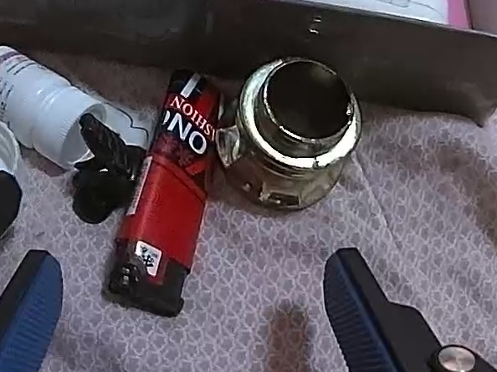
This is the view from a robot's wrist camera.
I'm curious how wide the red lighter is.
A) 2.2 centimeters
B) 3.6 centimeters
A) 2.2 centimeters

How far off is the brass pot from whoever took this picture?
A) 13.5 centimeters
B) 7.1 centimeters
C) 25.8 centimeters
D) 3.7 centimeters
A) 13.5 centimeters

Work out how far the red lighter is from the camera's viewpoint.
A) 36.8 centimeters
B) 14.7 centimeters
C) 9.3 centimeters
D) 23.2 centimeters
B) 14.7 centimeters

